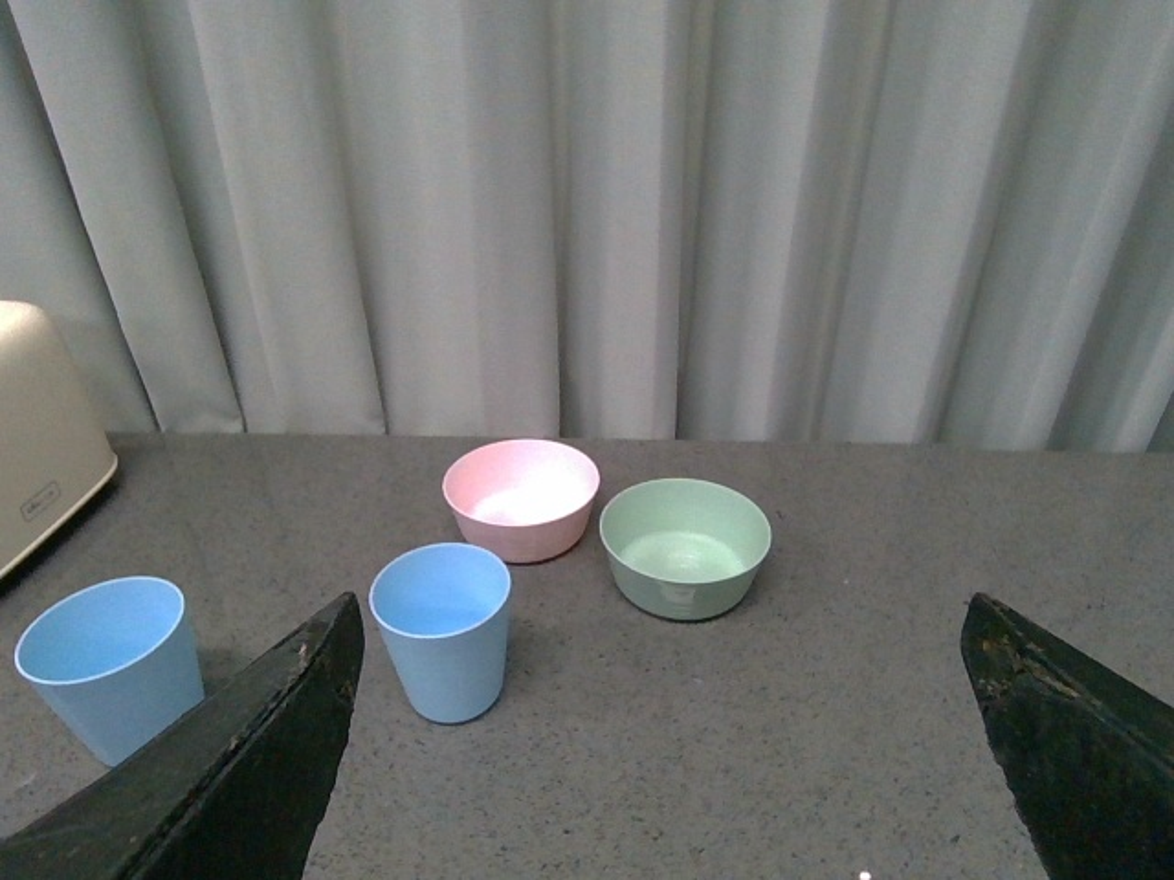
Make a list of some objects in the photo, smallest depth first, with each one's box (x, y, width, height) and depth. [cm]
blue cup: [15, 576, 189, 190]; 40.5 cm
blue cup: [369, 543, 141, 181]; 43.8 cm
green bowl: [600, 478, 172, 142]; 54.9 cm
beige toaster: [0, 301, 117, 277]; 56.2 cm
pink bowl: [442, 438, 158, 125]; 60.8 cm
gray curtain: [0, 0, 1174, 451]; 64.9 cm

